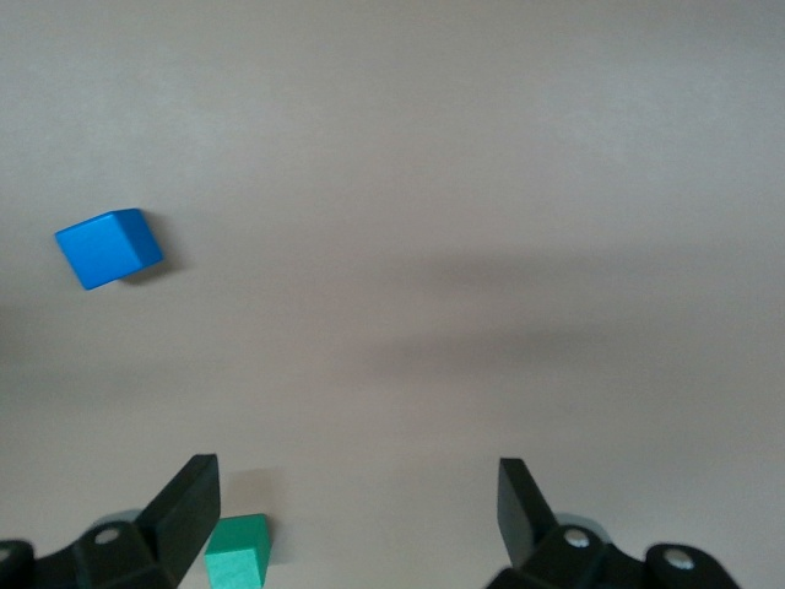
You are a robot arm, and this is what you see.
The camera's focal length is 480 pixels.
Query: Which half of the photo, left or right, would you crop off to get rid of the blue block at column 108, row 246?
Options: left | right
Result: left
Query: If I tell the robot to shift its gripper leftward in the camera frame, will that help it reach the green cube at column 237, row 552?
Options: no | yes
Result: yes
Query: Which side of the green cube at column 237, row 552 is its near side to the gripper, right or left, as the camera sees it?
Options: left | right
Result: right
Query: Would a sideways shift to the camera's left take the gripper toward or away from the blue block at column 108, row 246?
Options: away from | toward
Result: toward
